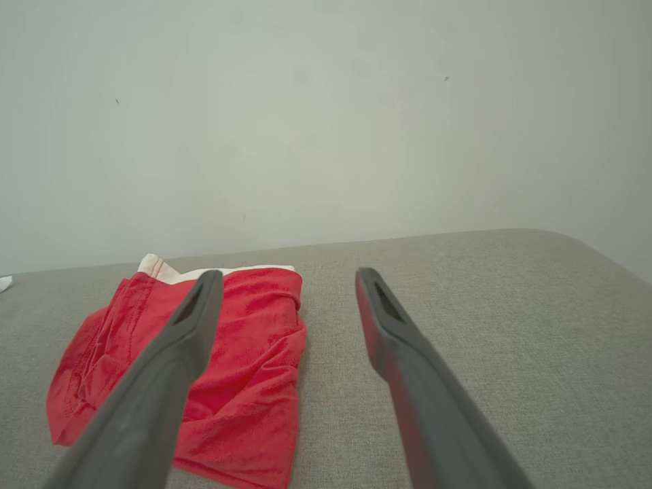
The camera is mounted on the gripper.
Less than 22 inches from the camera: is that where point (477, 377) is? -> Yes.
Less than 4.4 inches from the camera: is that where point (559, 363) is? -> No.
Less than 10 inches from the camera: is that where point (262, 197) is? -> No.
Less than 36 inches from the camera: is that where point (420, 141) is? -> Yes.
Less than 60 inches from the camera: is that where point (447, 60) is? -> Yes.
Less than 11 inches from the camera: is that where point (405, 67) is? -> No.
